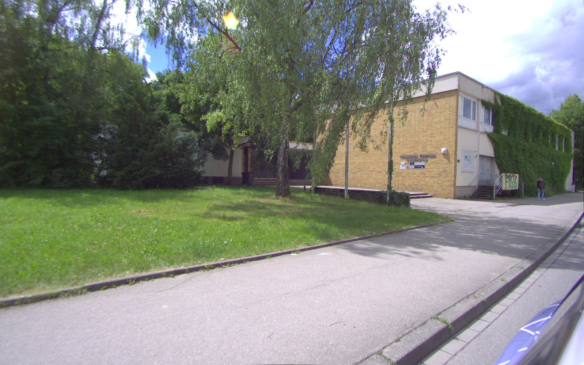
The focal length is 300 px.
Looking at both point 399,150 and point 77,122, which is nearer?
point 77,122

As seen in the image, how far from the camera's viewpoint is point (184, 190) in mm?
15085

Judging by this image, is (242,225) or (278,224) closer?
(242,225)

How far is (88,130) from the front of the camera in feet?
51.5

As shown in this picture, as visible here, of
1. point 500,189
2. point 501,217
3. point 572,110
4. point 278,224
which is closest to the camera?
point 278,224

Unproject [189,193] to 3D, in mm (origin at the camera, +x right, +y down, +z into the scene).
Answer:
(-4573, 639, 14029)

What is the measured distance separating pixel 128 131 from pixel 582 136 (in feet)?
191

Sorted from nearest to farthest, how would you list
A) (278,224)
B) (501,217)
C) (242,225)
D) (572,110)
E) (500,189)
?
(242,225), (278,224), (501,217), (500,189), (572,110)

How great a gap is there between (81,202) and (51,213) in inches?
96.6

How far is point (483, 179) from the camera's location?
23.8m

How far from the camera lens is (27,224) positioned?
6376 mm

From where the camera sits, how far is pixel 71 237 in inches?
200

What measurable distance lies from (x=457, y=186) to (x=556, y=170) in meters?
23.4

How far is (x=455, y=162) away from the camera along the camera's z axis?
66.6ft

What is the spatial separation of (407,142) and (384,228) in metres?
17.4

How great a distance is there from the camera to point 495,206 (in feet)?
51.1

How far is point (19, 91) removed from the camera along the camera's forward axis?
14.5 metres

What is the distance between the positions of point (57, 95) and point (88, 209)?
1071 cm

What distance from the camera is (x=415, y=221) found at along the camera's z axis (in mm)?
8747

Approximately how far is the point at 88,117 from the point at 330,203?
13.2 meters

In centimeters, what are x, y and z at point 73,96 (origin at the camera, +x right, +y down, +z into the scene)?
(-1038, -383, 1463)

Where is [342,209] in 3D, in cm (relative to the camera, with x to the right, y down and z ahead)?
(195, 105, 1084)
